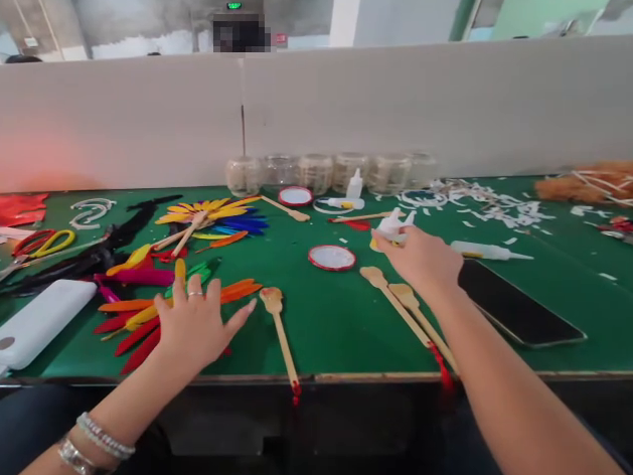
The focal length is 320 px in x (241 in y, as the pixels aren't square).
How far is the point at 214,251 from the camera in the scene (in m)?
0.540

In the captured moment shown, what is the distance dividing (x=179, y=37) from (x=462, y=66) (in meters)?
7.054

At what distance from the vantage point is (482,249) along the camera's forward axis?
0.610 m

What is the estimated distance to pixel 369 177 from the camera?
2.558 feet

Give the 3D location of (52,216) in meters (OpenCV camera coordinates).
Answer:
(-0.604, -0.057, 0.606)

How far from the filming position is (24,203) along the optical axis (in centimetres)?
65.4

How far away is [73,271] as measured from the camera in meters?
0.442

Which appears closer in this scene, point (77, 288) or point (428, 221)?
point (77, 288)

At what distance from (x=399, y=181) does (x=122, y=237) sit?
64.5 cm

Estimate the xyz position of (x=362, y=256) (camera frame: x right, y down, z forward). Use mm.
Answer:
(67, 38, 567)

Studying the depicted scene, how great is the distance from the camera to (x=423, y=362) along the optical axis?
0.412 metres

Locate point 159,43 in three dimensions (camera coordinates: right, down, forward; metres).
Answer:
(-3.028, -5.127, 5.150)

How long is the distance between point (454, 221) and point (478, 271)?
18.2 centimetres

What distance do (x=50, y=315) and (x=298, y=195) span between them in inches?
20.76

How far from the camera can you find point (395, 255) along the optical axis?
448mm

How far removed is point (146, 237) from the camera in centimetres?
55.7

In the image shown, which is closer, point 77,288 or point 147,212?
point 77,288

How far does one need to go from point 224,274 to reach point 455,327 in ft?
0.971

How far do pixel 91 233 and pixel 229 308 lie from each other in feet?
1.256

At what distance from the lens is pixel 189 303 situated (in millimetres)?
358
